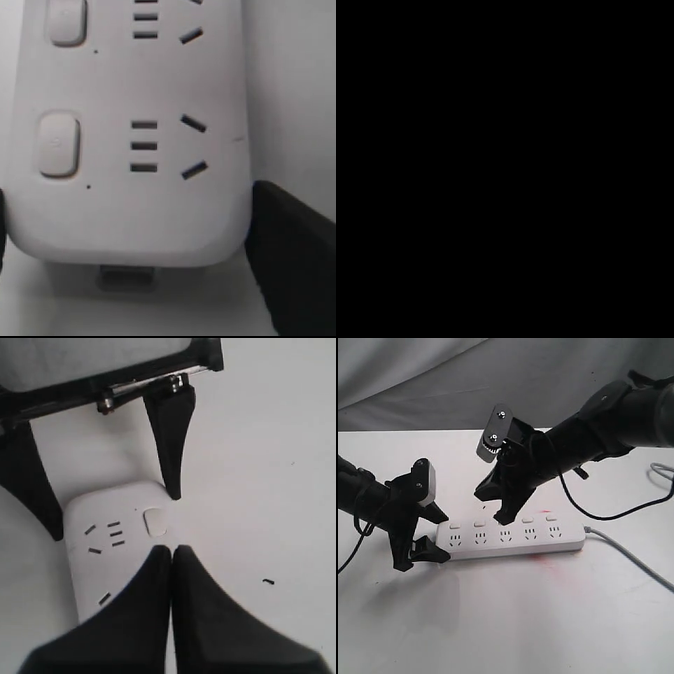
> The power strip located at [127, 89] — how far ahead of the fingertips along the approach axis?
Options: 0.015 meters | 0.028 meters
0.015 meters
> In the tool frame, what's the up-or-down component of the offset to the power strip located at [127, 89] from the tool axis?
Options: 0.038 meters up | 0.038 meters down
0.038 meters up
